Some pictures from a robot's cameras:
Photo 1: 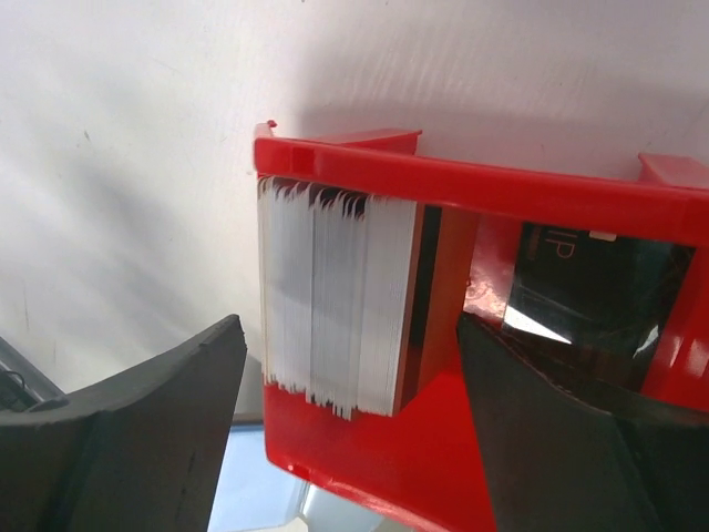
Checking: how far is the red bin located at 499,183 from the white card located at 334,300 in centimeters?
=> 8.0
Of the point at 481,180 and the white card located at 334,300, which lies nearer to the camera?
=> point at 481,180
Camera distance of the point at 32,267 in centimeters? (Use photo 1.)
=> 36.2
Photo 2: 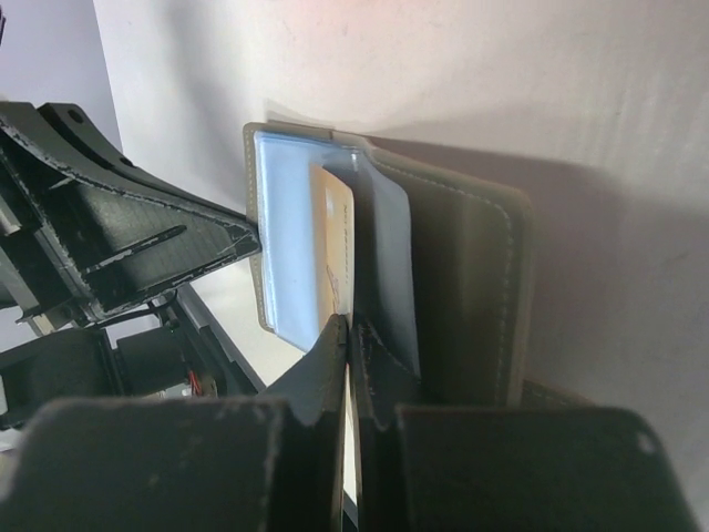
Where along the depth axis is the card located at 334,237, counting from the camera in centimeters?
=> 14.4
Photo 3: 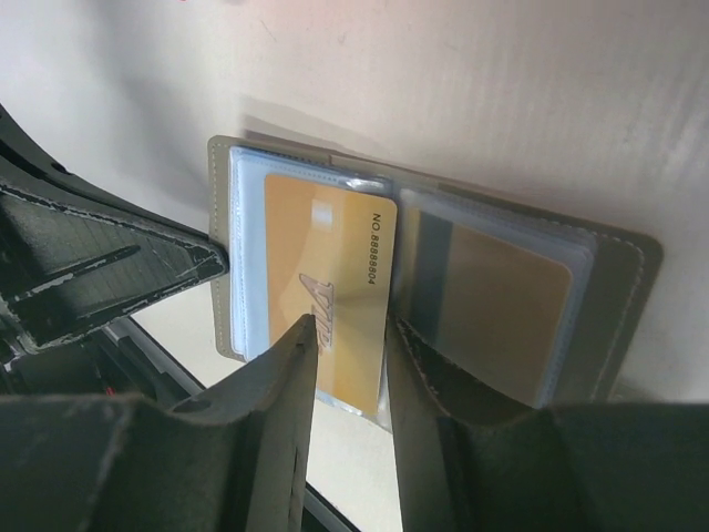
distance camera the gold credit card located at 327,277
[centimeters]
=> 15.7
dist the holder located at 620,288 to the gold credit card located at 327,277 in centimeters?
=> 9.2
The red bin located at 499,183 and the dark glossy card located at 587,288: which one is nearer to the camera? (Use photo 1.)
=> red bin
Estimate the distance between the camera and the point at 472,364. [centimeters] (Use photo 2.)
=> 11.0
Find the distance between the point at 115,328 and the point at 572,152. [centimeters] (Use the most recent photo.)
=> 39.2
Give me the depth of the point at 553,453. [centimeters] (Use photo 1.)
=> 7.8
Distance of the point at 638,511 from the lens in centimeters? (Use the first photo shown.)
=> 5.9
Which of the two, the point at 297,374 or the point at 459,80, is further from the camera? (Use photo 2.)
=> point at 459,80
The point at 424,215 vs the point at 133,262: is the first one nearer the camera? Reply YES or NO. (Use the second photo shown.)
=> YES
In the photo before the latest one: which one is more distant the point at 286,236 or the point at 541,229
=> point at 286,236
